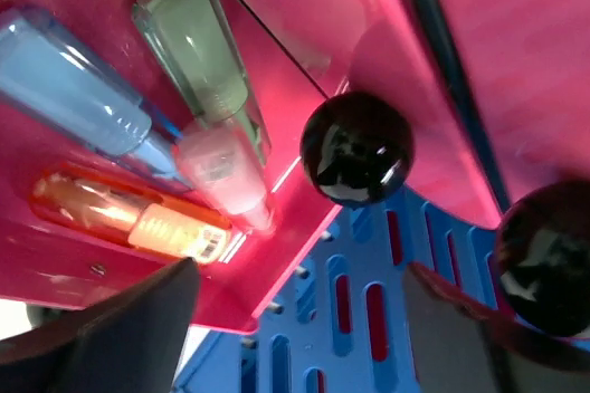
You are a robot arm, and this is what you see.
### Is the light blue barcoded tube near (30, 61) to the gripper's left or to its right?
left

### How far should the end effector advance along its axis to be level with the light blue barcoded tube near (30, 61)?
roughly 0.013m

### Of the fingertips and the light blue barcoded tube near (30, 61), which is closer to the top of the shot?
the light blue barcoded tube near (30, 61)

